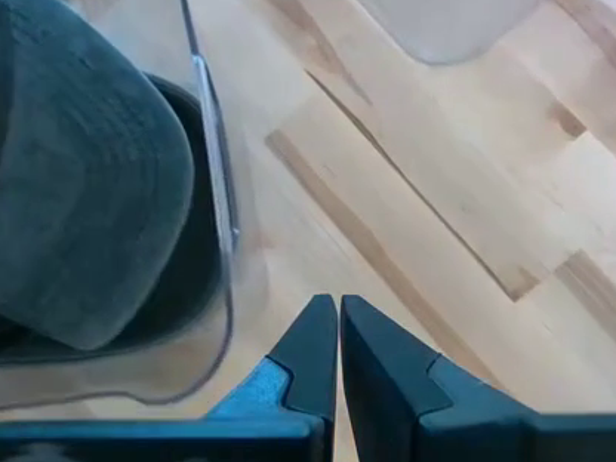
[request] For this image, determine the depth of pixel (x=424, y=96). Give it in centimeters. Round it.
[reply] 27
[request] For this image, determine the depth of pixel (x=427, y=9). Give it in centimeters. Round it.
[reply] 27
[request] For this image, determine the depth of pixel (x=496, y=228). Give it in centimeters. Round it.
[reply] 26
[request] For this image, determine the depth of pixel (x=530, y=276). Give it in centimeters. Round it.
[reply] 25
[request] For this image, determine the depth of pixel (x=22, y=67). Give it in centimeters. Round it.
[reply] 18
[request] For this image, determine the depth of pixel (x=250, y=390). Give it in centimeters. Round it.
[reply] 6
